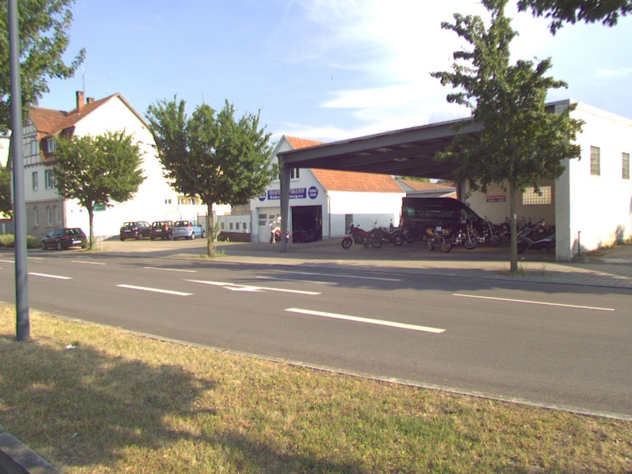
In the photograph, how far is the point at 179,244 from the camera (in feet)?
121

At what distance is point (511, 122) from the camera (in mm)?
14262

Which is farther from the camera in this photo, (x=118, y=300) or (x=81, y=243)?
(x=81, y=243)

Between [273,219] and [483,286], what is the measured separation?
104 feet

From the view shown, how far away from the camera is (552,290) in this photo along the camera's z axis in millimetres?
11751

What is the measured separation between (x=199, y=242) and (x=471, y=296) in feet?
99.2

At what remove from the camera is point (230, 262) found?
70.6ft

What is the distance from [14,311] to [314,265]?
38.2 feet

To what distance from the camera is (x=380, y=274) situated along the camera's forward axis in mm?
15844

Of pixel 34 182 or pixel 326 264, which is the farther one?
pixel 34 182

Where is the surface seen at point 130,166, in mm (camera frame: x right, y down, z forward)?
(-10898, -4029, 29773)

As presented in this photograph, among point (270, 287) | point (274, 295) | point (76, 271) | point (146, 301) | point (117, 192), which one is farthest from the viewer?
point (117, 192)

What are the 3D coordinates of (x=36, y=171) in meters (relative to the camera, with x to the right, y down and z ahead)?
(-24.01, -5.48, 43.40)

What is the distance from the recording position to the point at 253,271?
1730cm

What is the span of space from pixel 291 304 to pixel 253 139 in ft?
48.6

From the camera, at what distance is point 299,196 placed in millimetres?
37957

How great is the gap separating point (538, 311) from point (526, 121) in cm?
708

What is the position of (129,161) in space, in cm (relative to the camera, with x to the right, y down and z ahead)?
(-1117, -440, 3042)

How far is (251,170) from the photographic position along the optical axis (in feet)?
79.3

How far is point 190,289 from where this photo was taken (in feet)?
40.1

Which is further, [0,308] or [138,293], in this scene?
[138,293]

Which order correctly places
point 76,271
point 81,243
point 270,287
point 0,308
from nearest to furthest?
point 0,308 < point 270,287 < point 76,271 < point 81,243

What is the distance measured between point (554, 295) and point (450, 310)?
122 inches
